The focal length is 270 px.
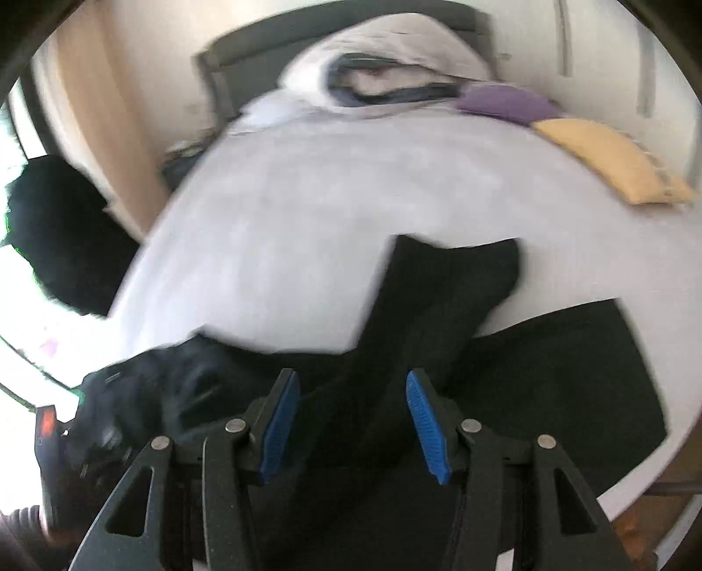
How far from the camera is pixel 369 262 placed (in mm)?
335

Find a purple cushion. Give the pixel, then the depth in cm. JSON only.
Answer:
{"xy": [509, 102], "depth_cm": 57.6}

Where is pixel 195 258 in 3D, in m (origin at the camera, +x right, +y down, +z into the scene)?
(-0.283, -0.083, 0.427)

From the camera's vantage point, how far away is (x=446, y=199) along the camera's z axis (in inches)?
15.27

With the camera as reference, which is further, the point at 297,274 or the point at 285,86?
the point at 285,86

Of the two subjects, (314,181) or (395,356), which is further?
(314,181)

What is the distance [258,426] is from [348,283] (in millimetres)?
249

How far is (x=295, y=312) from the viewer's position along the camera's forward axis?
0.310m

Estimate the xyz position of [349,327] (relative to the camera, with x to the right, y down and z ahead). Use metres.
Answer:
(-0.002, 0.024, 0.285)

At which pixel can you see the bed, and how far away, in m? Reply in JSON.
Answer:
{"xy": [306, 197], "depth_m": 0.460}

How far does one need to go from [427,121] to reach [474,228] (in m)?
0.519

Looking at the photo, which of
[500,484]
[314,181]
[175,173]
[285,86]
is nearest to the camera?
[500,484]

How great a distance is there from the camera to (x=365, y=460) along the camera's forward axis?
0.650ft

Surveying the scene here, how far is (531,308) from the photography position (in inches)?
9.97

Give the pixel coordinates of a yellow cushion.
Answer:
(610, 162)

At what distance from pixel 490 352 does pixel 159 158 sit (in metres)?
2.248

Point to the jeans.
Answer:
[438, 299]

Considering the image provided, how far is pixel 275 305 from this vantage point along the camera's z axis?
1.057 ft

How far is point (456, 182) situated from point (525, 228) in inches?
6.06

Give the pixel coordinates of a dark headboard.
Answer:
(271, 48)

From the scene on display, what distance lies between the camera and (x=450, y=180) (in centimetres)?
42.0

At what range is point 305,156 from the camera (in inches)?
23.22
